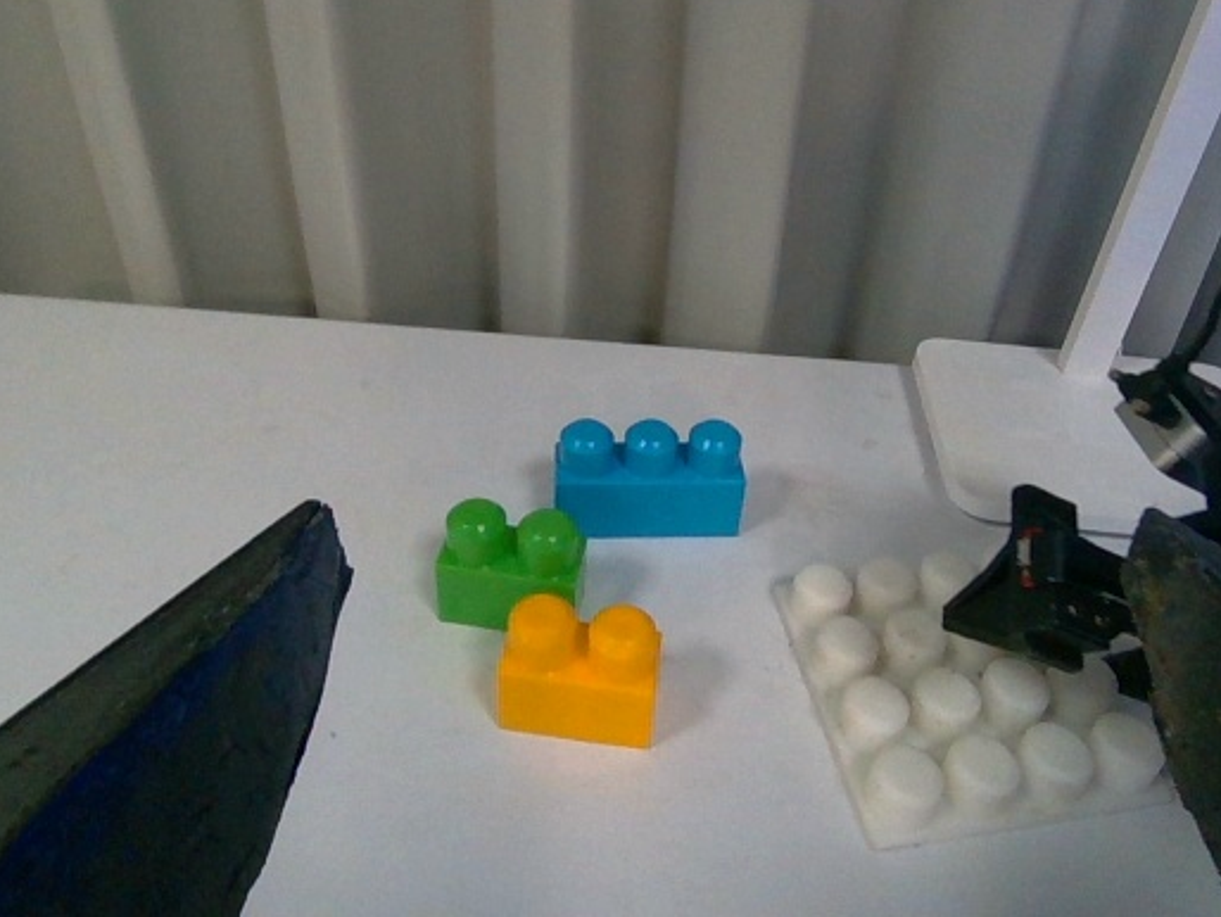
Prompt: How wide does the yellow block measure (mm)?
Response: 61 mm

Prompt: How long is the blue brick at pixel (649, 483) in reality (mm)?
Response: 95 mm

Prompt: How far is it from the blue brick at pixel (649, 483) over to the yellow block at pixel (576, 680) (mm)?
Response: 123 mm

